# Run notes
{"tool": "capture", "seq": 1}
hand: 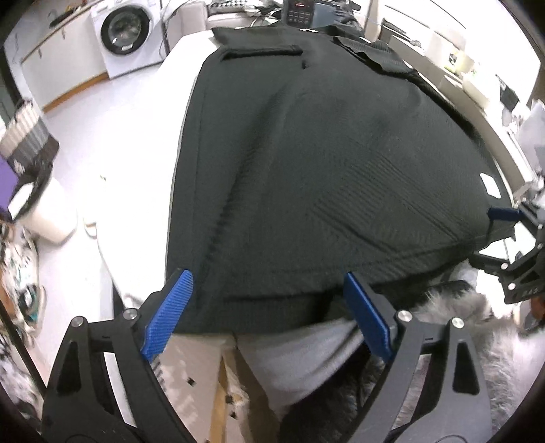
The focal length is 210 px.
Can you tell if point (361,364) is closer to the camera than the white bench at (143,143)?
Yes.

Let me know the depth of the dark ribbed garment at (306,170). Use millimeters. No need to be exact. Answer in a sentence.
I'd estimate 189 millimetres.

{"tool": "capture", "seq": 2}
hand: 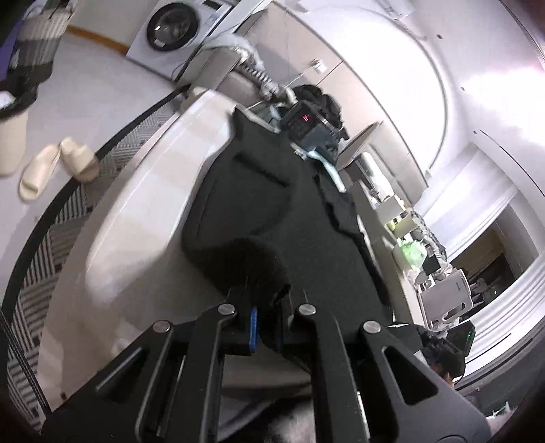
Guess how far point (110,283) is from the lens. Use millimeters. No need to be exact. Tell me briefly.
Depth: 145 millimetres.

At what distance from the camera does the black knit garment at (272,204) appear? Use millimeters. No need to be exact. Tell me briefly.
Roughly 388 millimetres.

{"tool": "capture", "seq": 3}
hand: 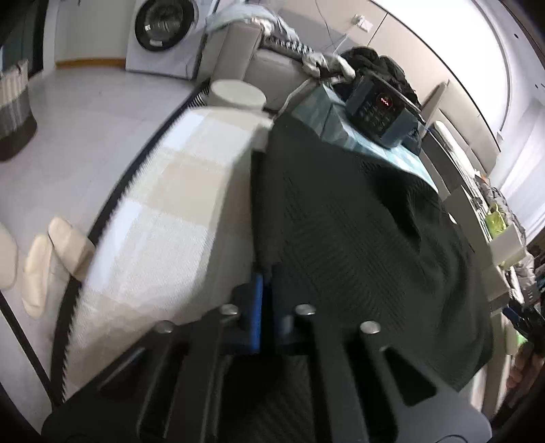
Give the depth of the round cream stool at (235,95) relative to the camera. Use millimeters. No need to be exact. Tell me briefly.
Estimated at 946 millimetres.

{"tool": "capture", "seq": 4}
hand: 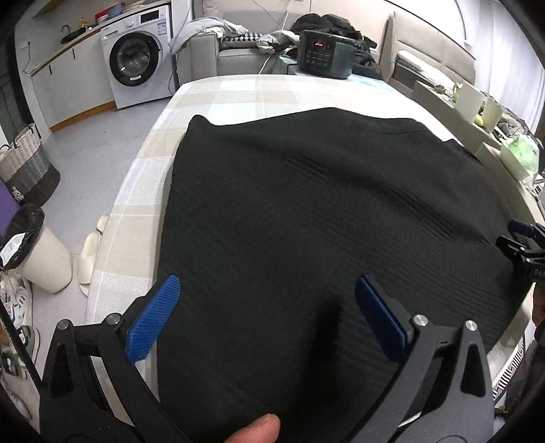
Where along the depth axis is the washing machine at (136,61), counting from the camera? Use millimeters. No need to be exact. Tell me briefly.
Estimated at 1216 millimetres.

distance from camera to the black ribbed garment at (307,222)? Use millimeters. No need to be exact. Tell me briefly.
Estimated at 179 millimetres.

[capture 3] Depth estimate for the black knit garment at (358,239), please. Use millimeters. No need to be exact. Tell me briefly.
197 millimetres or so.

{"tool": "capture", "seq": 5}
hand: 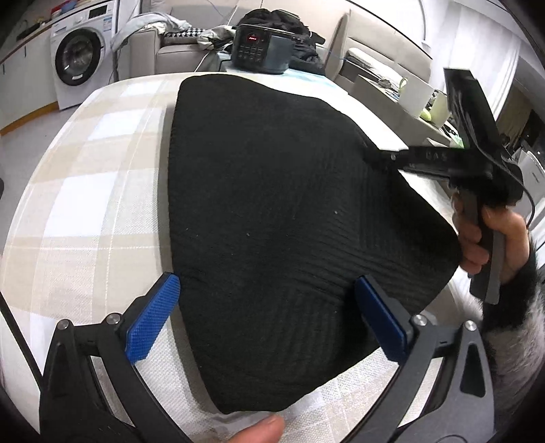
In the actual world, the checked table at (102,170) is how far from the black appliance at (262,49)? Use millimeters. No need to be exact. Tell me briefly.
About 866 millimetres apart.

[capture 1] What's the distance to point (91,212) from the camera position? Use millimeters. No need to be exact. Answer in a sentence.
That's 682 millimetres.

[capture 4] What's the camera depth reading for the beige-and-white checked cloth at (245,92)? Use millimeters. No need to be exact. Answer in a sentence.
That's 390 millimetres.

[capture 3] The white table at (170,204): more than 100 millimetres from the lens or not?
Yes.

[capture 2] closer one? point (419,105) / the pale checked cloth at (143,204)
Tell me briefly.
Closer: the pale checked cloth at (143,204)

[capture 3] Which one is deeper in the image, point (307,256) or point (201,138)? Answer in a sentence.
That's point (201,138).

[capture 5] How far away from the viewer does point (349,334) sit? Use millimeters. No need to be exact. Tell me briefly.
Somewhere near 117 millimetres.

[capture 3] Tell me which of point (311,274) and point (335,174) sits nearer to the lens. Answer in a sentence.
Point (311,274) sits closer.

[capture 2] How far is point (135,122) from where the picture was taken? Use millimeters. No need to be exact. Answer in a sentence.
It's about 1048 millimetres away.

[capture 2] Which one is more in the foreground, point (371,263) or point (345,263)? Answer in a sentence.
That would be point (345,263).

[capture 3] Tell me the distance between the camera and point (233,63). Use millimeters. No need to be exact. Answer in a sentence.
That's 1045 millimetres.

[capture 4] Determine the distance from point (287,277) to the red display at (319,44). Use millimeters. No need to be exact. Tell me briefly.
Best guess: 999 millimetres.

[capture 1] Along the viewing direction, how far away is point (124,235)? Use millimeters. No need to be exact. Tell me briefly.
152 millimetres, roughly.

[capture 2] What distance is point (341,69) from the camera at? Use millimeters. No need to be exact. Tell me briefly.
About 2246 millimetres from the camera.

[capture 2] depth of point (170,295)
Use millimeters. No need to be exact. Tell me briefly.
Roughly 184 millimetres from the viewpoint.

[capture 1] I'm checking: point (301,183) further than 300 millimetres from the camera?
No.

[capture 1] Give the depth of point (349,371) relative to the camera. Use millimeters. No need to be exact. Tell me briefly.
Maybe 164 millimetres.

